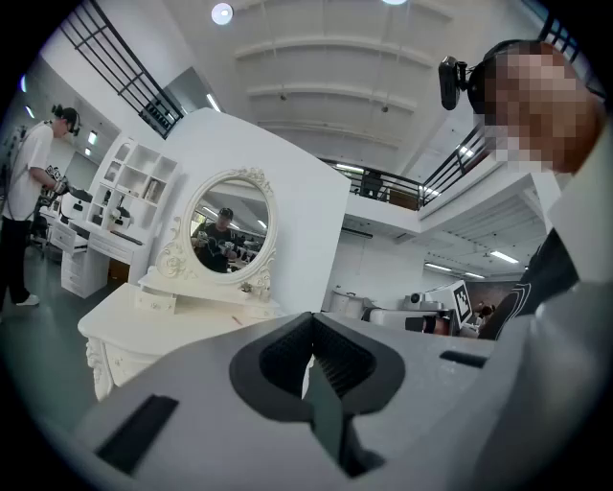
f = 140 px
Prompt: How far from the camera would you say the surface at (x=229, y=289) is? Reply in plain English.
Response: The z-distance from the camera to the surface at (x=229, y=289) is 0.74 m.

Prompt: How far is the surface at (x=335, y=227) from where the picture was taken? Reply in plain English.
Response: The surface at (x=335, y=227) has a depth from the camera of 1.23 m.

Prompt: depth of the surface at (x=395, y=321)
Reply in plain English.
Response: The distance from the camera to the surface at (x=395, y=321) comes out to 0.14 m.

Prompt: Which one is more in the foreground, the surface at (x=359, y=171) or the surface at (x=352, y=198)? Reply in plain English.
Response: From the camera's viewpoint, the closer of the surface at (x=359, y=171) and the surface at (x=352, y=198) is the surface at (x=352, y=198).

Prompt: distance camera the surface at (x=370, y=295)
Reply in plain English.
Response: Looking through the camera, the surface at (x=370, y=295) is about 3.50 m away.

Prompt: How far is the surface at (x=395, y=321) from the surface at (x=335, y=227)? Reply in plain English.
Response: Measured in 3D, the distance from the surface at (x=395, y=321) to the surface at (x=335, y=227) is 1.12 m.

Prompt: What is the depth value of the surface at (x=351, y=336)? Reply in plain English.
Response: The z-distance from the camera to the surface at (x=351, y=336) is 0.07 m.

